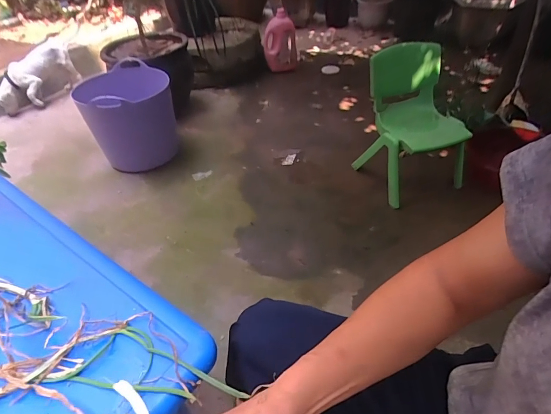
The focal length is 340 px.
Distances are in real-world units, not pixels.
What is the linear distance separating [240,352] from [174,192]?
1.044 metres

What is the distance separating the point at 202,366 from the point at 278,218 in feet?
2.953

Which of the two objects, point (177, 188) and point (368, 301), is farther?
point (177, 188)

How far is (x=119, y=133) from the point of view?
4.577 ft

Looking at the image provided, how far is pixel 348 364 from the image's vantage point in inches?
13.38

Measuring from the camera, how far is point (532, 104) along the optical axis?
4.880 ft

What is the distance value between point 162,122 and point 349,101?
1.019 metres

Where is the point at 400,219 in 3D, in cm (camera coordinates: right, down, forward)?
(46.6, 4.7, 128.5)

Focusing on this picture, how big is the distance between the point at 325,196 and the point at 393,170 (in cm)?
29.7

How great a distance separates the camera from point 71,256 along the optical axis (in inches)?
23.34

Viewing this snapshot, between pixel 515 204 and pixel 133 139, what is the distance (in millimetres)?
1416

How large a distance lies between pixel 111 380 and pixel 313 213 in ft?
3.250

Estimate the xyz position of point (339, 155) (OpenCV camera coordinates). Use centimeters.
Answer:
(29.8, -23.9, 159.2)

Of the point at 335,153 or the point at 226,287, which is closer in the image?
the point at 226,287

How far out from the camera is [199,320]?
1.037 meters

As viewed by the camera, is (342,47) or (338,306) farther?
(342,47)

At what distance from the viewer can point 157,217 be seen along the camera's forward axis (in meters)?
1.332

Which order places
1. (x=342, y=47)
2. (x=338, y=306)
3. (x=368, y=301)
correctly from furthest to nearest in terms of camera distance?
(x=342, y=47) → (x=338, y=306) → (x=368, y=301)

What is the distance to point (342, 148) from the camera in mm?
1618

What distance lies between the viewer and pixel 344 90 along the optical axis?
6.641 ft

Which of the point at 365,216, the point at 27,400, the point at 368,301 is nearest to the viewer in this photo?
the point at 368,301

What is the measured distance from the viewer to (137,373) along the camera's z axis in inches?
17.24

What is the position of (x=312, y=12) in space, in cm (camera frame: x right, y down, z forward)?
(26.6, -141.1, 249.2)
